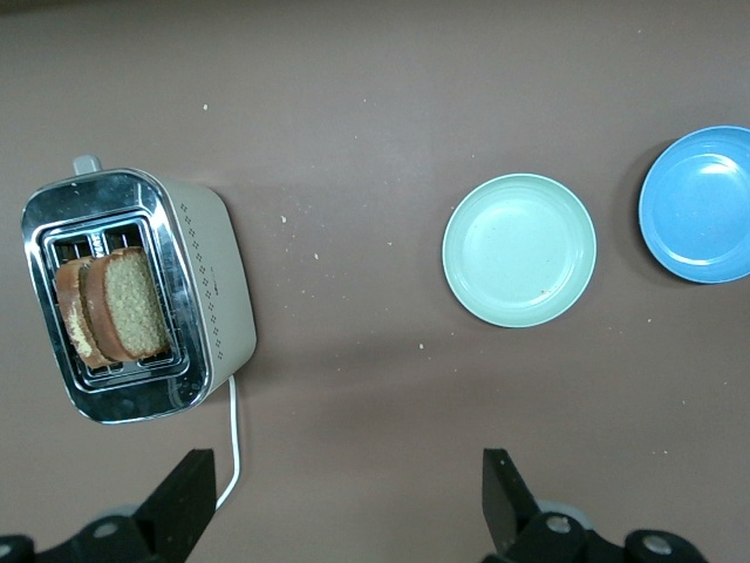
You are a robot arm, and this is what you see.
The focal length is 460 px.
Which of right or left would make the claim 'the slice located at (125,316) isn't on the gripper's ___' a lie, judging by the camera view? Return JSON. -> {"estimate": "left"}
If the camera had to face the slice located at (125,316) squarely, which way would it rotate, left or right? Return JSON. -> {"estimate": "left"}
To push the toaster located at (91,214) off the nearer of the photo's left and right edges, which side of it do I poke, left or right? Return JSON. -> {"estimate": "right"}
